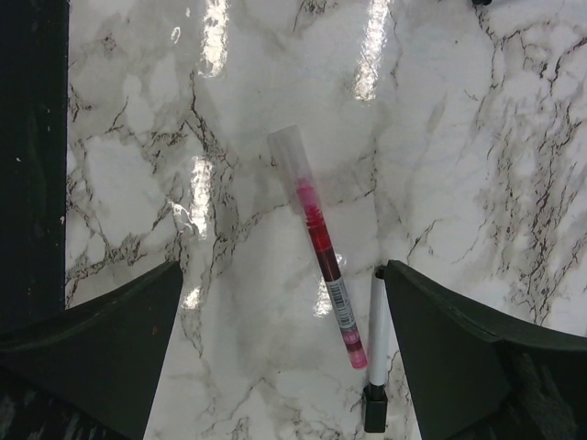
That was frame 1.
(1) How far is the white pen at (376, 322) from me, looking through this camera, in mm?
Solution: Its depth is about 206 millimeters.
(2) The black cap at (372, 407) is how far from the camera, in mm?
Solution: It's about 211 millimeters away.
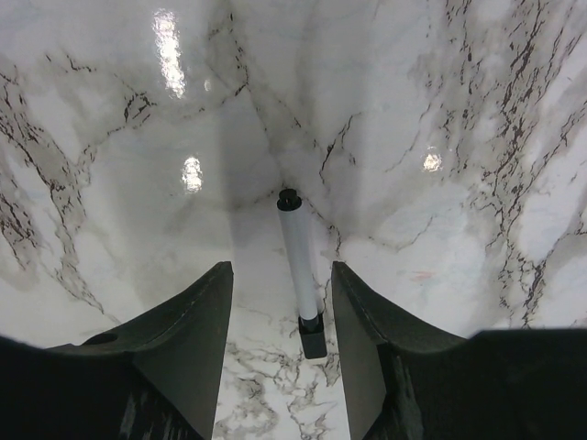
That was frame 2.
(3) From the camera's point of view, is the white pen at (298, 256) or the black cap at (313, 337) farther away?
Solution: It would be the black cap.
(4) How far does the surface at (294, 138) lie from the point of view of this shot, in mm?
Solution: Depth: 131 millimeters.
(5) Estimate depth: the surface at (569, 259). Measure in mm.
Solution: Approximately 176 millimeters.
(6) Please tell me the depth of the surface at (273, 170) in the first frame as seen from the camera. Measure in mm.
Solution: Depth: 186 millimeters.
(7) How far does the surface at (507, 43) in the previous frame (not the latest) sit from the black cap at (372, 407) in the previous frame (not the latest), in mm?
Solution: approx 207 millimeters
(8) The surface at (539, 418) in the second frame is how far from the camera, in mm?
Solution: Close to 29 millimeters.
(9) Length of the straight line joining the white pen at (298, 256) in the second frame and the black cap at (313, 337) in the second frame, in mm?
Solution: ~54 millimeters
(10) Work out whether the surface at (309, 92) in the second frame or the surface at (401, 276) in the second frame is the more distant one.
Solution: The surface at (401, 276) in the second frame is further away.
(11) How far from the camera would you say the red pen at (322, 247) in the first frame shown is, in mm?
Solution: It's about 188 millimeters away.
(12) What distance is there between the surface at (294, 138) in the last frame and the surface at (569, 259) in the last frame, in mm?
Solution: Estimated: 150 millimeters.
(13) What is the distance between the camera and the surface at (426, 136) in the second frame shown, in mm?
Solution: The camera is 132 millimeters from the surface at (426, 136) in the second frame shown.
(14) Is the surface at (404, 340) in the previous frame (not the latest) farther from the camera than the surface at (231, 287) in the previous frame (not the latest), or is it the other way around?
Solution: My answer is the surface at (231, 287) in the previous frame (not the latest).
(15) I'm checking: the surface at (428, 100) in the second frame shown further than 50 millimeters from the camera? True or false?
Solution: True.
